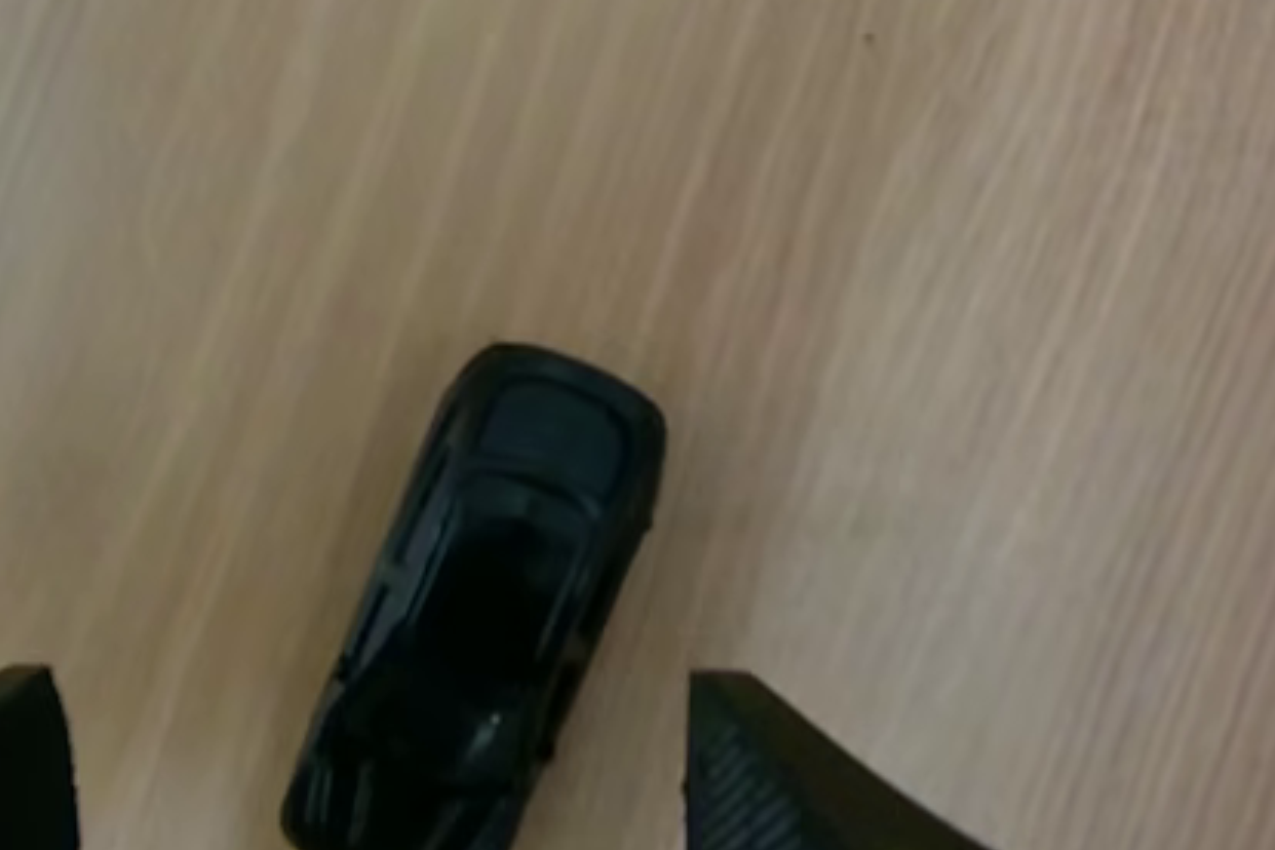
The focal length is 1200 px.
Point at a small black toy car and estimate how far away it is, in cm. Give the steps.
Location: (528, 500)
Edge pixels: (370, 584), (581, 670)
Size in pixels = √((581 − 370)² + (670 − 584)²) = 228 px
Physical size ≈ 2.7 cm
Distance from the camera = focal length × physical size / size in pixels = 1200 × 2.7 / 228 = 14.2 cm
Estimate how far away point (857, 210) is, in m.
0.157
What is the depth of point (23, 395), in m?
0.155
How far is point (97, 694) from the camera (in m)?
0.155
